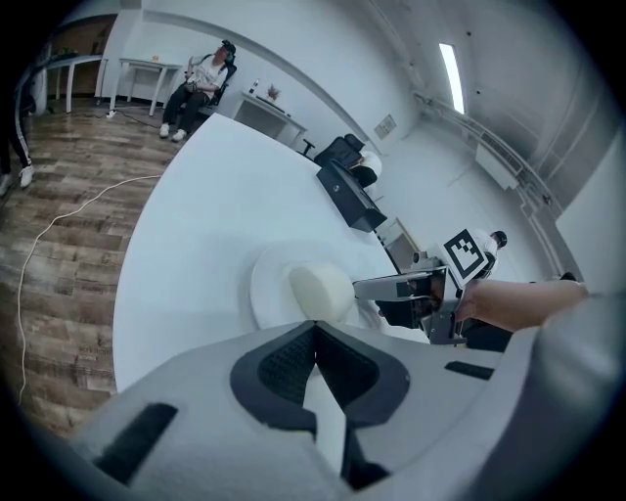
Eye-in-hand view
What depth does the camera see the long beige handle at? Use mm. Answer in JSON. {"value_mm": null}
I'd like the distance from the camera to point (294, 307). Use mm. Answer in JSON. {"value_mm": 153}
